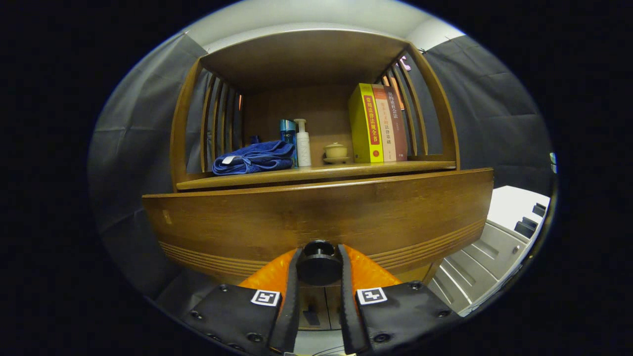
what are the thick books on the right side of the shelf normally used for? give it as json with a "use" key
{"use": "reading or looking things up"}
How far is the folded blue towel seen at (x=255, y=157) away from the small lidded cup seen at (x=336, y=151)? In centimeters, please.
approx. 31.8 cm
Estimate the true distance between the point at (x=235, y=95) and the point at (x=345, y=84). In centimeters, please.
approx. 47.7 cm
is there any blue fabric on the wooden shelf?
yes, there is
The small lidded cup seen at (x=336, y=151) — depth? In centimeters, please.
approx. 58.8 cm
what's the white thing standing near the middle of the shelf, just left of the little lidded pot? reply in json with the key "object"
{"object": "white pump bottle"}
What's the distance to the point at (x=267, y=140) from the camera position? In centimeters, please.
approx. 64.7 cm
